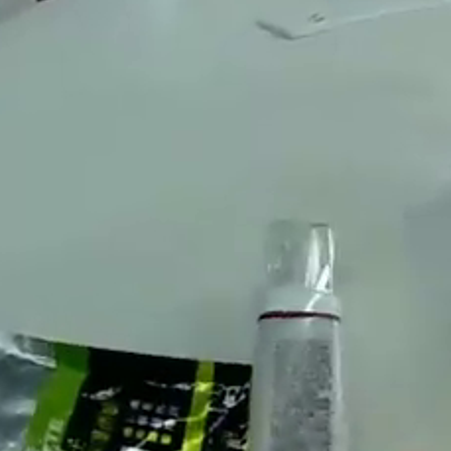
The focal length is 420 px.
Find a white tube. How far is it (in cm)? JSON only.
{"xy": [298, 440], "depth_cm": 10.8}
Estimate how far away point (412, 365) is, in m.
0.147
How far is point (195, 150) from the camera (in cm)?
22.4
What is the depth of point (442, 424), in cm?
13.3
